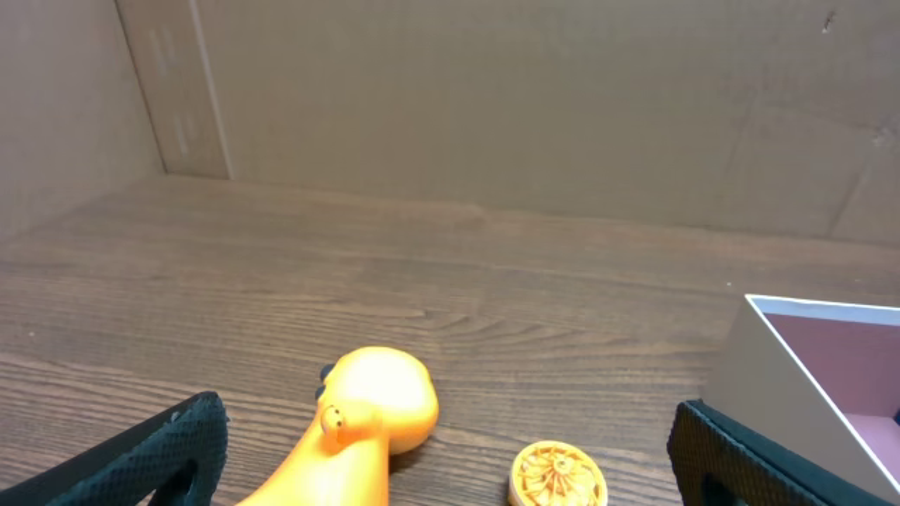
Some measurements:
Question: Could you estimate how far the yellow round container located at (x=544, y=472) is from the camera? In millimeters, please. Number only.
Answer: 248

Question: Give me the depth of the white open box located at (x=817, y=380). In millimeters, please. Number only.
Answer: 304

